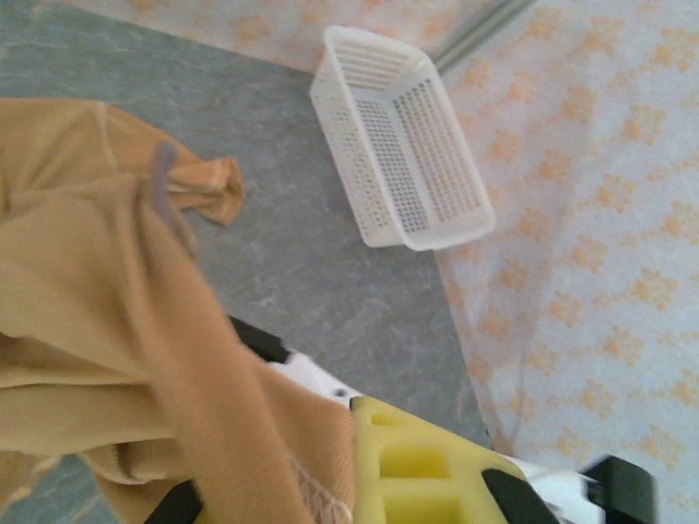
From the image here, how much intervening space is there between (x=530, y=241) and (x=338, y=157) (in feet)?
1.114

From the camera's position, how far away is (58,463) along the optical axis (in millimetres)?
354

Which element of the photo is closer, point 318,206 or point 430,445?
point 430,445

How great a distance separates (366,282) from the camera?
0.641 metres

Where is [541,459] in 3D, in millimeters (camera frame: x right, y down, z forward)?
(331, 329, 715)

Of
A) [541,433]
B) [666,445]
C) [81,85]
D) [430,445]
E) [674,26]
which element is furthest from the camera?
[541,433]

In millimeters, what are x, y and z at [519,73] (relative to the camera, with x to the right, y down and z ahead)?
(281, -304, 684)

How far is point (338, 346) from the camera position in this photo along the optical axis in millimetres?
572

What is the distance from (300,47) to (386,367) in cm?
50.3

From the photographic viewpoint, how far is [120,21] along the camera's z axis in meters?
0.518

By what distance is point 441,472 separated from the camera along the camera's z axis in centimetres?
6.9

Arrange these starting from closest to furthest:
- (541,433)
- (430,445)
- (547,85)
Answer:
1. (430,445)
2. (547,85)
3. (541,433)

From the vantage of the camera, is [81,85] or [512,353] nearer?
[81,85]

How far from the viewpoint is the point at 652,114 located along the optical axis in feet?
1.834

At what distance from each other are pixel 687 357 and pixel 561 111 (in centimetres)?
38.1

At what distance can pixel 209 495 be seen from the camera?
6.3 centimetres

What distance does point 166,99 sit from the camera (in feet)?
1.719

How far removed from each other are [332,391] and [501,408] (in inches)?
24.84

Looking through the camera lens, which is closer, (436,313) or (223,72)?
(223,72)

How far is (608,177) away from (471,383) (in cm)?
38.1

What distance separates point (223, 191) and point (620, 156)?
53.6cm

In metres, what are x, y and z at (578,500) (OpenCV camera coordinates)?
(0.111, 0.112, 0.201)

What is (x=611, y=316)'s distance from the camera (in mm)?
618
